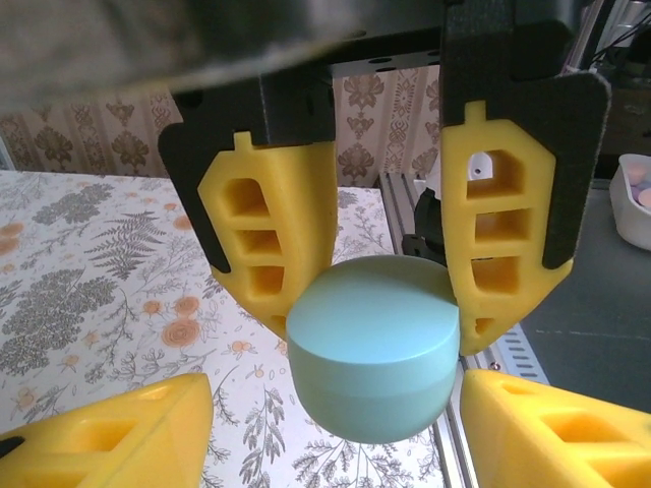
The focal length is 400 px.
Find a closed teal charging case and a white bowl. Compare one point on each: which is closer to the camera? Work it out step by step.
Closed teal charging case: pixel (371, 351), depth ≈ 7.7 cm
White bowl: pixel (636, 198), depth ≈ 66.3 cm
Compare the depths: 7.7 < 66.3
Closer to the camera: closed teal charging case
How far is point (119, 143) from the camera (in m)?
0.732
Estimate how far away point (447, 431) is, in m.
0.355
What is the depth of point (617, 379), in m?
0.416
